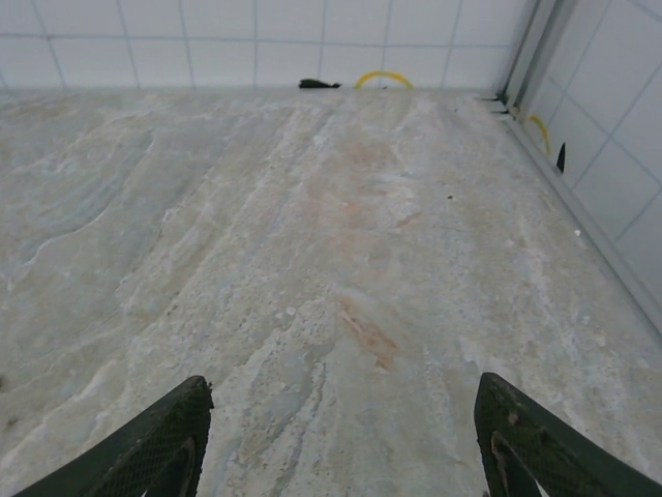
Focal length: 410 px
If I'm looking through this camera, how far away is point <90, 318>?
239mm

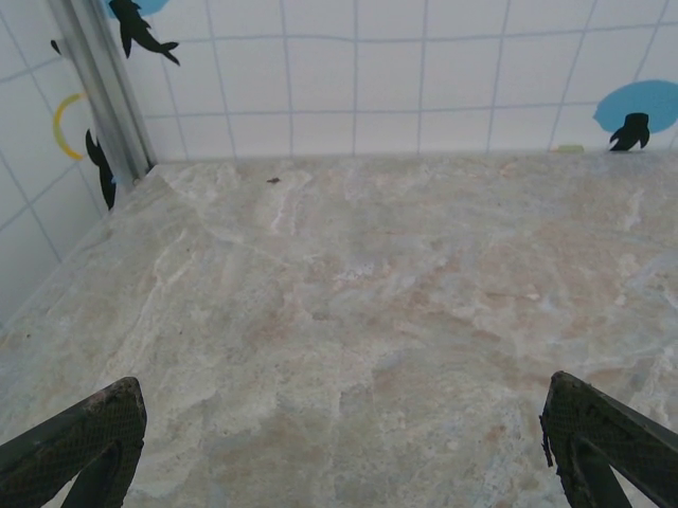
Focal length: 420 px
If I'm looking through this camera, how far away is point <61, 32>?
399mm

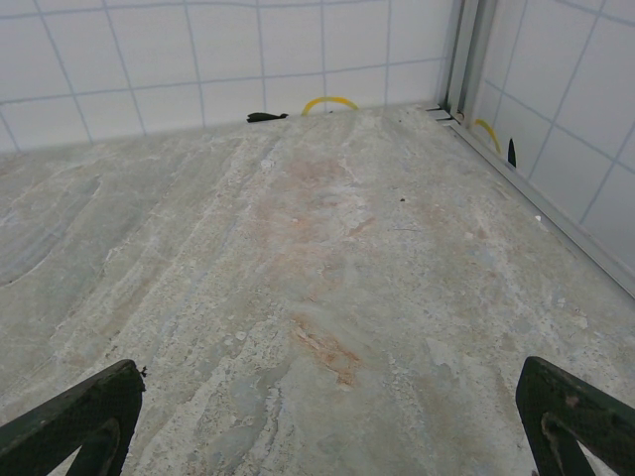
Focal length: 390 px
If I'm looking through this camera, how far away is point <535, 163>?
403mm

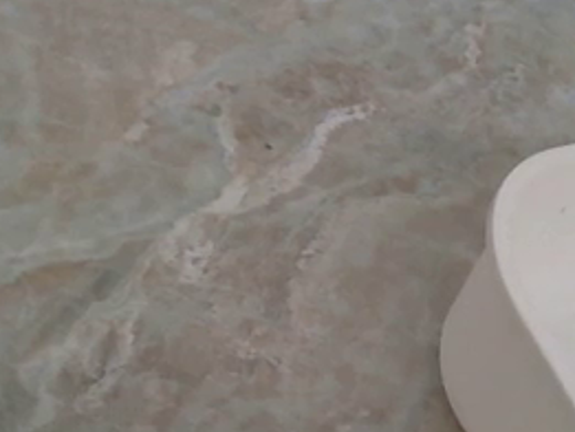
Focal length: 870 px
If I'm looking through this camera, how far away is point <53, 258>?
262mm

